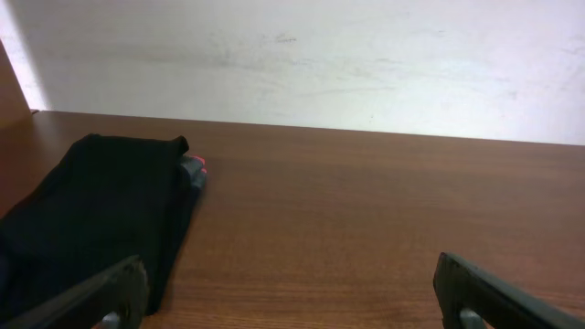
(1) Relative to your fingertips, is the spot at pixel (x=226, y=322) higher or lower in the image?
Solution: lower
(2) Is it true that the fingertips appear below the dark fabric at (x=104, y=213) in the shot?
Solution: yes
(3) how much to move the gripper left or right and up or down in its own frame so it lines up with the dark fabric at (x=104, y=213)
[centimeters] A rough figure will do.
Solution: left 20 cm; down 12 cm
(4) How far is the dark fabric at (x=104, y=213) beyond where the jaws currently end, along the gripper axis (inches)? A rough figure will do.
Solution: approximately 8 in
